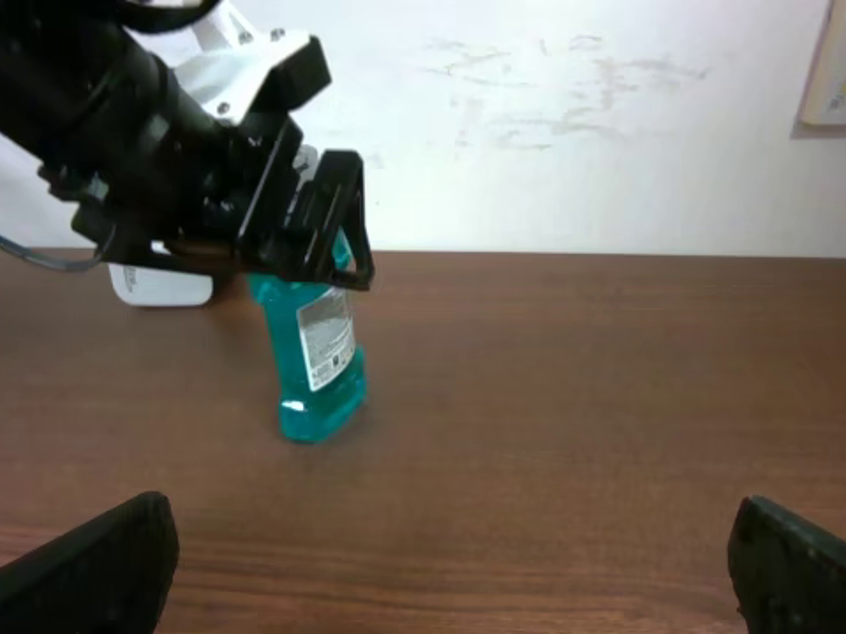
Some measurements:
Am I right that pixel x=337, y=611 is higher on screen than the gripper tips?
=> no
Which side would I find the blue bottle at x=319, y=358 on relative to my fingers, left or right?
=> left
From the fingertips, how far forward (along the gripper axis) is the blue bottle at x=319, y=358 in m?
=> 0.222 m
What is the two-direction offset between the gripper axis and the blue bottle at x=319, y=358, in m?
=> left by 0.077 m; down by 0.091 m
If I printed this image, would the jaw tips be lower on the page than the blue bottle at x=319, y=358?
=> yes
